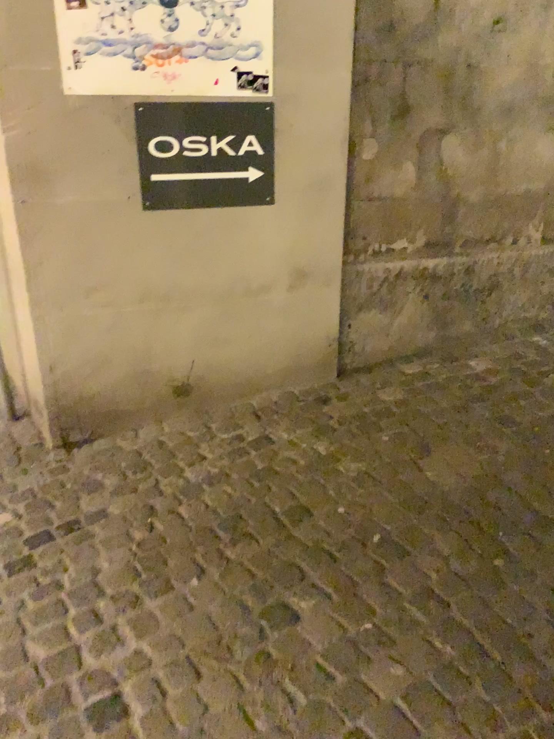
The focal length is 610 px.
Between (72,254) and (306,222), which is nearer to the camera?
(72,254)

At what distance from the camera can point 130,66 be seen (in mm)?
2262

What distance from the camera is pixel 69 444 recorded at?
9.05ft

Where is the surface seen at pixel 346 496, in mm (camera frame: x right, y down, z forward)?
(255, 489, 2227)

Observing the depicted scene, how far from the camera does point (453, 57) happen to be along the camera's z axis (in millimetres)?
2754

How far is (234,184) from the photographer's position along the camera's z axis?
2.56m

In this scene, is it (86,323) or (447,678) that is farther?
(86,323)

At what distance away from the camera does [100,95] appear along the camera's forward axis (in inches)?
89.4

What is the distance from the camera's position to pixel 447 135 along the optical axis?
2.88m

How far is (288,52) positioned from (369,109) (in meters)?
0.48

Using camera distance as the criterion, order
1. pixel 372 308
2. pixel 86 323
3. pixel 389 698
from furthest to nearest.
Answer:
pixel 372 308, pixel 86 323, pixel 389 698

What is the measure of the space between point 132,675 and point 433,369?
2082 mm

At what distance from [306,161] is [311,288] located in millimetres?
565

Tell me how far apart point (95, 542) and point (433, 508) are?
1.16 meters

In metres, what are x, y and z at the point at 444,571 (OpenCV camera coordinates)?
(0.50, 0.62, 1.83)

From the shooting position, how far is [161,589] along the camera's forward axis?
6.03ft

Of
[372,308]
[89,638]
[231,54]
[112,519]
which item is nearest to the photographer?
[89,638]

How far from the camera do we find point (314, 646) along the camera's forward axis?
160 cm

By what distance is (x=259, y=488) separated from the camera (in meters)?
2.31

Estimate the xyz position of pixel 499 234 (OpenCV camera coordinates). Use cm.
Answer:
(115, -66, 316)

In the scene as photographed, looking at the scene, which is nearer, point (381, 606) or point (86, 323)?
point (381, 606)

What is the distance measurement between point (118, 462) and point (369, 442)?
1.05 meters

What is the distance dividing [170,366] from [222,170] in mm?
880
